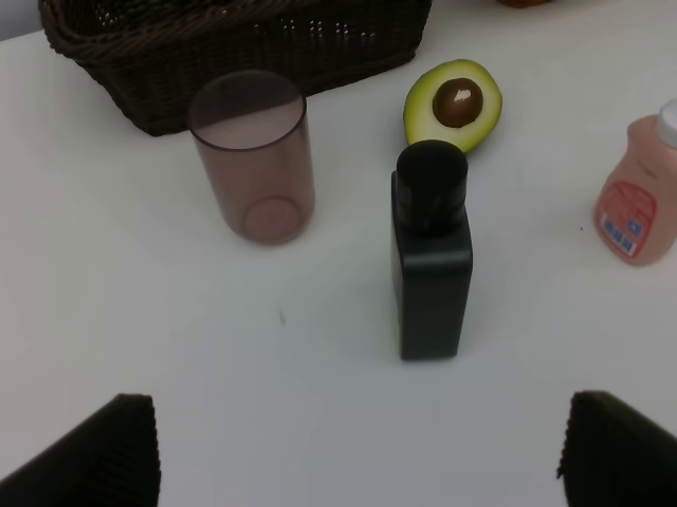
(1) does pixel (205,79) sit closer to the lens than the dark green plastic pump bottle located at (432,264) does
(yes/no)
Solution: No
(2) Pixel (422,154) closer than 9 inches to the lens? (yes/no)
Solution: No
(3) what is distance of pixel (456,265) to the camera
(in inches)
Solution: I'd say 11.3 inches.
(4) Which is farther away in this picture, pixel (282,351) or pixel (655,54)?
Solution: Pixel (655,54) is further.
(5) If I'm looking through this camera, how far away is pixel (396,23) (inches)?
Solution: Around 19.3 inches.
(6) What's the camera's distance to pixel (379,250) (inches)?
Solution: Depth: 16.7 inches.
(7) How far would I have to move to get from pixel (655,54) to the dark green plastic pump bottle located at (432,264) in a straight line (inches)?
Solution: Close to 15.0 inches.
